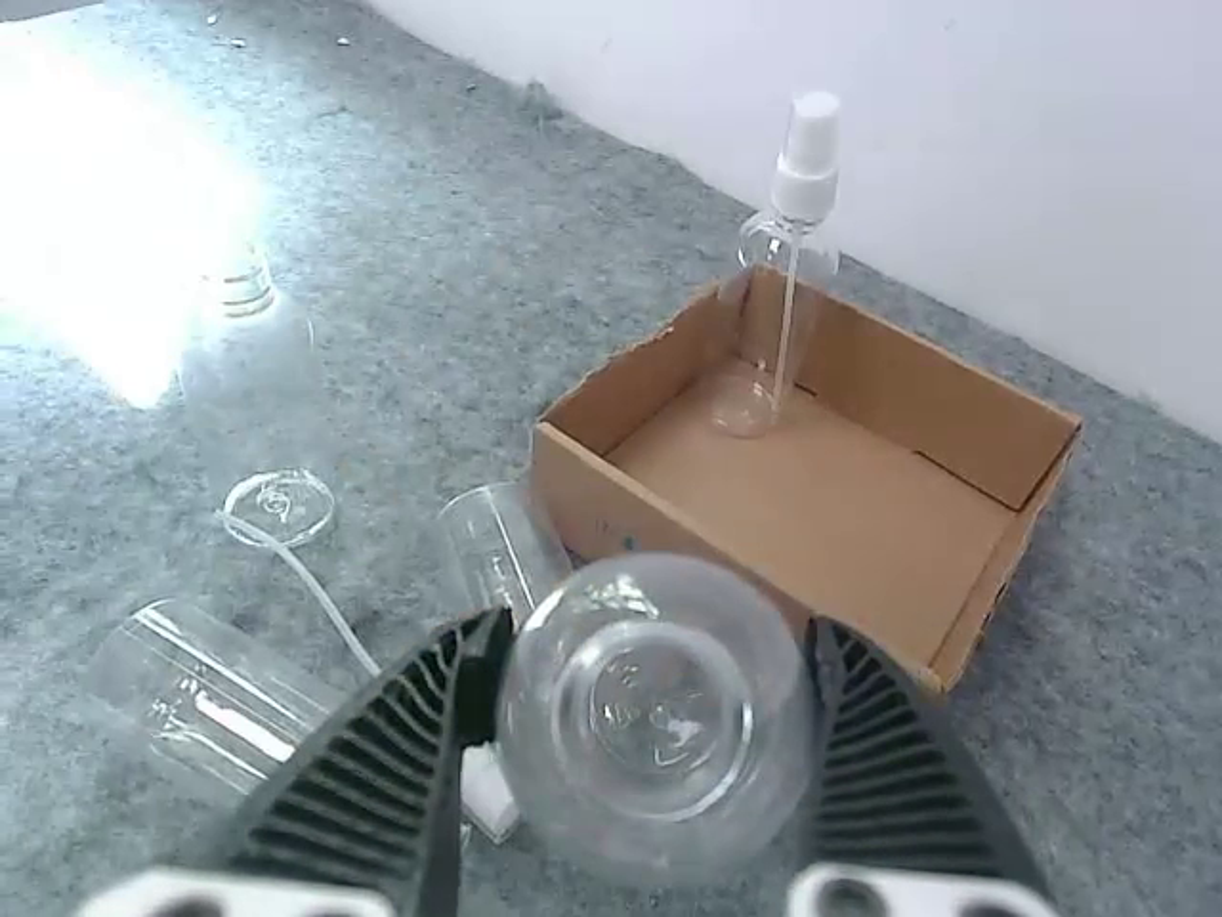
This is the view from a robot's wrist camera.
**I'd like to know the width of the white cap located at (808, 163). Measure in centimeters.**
2 centimeters

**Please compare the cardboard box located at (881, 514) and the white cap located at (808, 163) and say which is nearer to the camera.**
the white cap

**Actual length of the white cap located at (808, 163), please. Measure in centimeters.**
4 centimeters

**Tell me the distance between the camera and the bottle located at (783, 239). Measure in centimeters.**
33 centimeters

